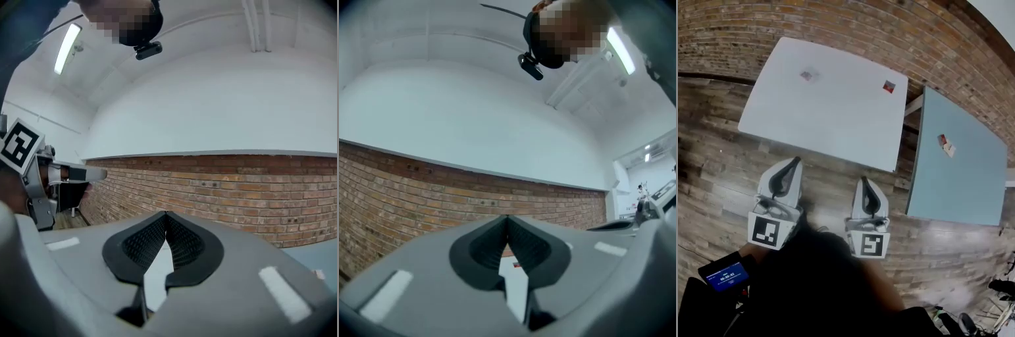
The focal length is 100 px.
Prompt: Depth to the spot at pixel (500, 222), please. (Unit: inches)
Response: 4

Prompt: As seen in the photo, which lies farther from the camera: the spot at pixel (524, 232) or the spot at pixel (427, 146)?
Response: spot at pixel (427, 146)

Prompt: Can you tell how far the spot at pixel (565, 88) is from the camera in inches?
Response: 45

Prompt: What is the direct line distance between the spot at pixel (565, 88) and the spot at pixel (524, 232) in inches?
Response: 74

